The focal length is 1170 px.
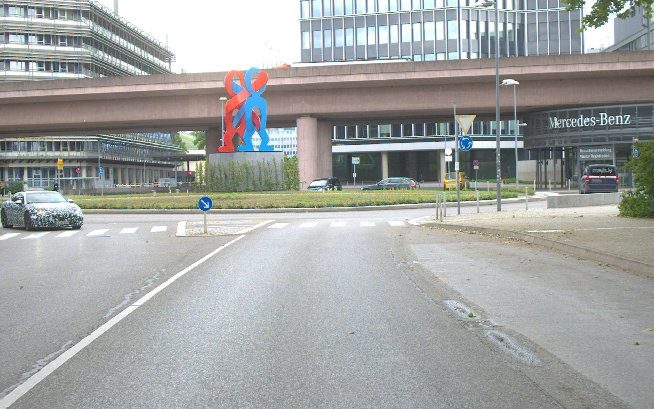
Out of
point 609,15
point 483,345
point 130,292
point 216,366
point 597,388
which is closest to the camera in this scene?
point 597,388

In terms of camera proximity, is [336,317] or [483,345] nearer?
[483,345]

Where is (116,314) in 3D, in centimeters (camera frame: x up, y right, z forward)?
(-131, -241, 1352)

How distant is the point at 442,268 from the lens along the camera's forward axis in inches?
796

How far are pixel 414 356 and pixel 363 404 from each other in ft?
7.46

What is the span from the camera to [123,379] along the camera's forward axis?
30.0 feet

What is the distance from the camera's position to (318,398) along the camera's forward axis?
832cm

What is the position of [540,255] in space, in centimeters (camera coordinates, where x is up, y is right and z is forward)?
(-108, 423, 2292)

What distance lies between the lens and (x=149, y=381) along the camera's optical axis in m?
9.01

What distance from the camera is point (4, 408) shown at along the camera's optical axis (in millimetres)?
7964

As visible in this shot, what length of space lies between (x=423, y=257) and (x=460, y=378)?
14.3m

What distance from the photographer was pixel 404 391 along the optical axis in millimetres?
8658

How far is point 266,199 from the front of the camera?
56979 millimetres

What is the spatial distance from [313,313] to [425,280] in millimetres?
5054

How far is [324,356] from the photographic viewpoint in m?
10.3

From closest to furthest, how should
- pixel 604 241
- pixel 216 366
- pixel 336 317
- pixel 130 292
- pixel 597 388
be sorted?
pixel 597 388
pixel 216 366
pixel 336 317
pixel 130 292
pixel 604 241

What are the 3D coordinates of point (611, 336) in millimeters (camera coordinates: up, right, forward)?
(-1323, 2807, 11423)

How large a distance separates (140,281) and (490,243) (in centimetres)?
1126

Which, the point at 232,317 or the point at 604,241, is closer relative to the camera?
the point at 232,317

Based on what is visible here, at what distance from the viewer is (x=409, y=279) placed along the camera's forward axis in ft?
60.6

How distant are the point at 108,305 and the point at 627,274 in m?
8.22

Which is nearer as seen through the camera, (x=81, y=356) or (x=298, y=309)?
(x=81, y=356)

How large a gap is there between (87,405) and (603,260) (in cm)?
1417
